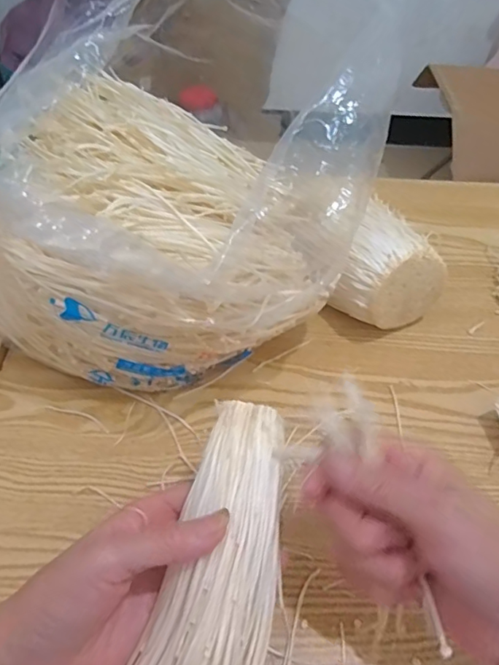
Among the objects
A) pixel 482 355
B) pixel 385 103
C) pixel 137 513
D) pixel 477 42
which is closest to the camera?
pixel 137 513

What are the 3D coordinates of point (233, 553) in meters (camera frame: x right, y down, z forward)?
(-0.008, 0.105, 0.266)

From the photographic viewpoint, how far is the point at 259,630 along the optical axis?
0.26 meters

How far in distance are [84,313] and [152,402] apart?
10.0cm

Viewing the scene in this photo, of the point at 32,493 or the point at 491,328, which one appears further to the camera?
the point at 491,328

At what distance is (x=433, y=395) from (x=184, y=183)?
0.827 ft

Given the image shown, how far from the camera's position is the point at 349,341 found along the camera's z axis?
1.499ft

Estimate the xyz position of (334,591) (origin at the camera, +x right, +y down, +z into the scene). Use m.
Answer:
(0.050, 0.153, 0.333)

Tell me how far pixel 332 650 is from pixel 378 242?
0.902ft

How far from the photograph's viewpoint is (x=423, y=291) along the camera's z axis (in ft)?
1.45

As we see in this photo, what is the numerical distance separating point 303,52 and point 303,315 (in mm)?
1820

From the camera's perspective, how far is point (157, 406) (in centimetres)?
41.1

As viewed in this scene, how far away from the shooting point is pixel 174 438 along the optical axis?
15.47 inches

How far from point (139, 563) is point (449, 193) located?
53.5cm

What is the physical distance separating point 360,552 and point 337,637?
0.287 ft

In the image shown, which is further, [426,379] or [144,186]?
[426,379]

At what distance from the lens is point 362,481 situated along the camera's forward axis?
25.5 centimetres

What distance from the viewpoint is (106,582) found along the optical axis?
0.814 feet

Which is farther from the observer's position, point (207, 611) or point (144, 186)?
point (144, 186)

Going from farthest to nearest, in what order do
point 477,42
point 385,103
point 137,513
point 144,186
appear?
point 385,103
point 477,42
point 144,186
point 137,513

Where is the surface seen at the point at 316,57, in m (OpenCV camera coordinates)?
(0.256, -1.043, 1.905)

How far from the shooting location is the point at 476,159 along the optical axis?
1402 millimetres

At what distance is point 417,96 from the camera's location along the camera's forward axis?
199.6 cm
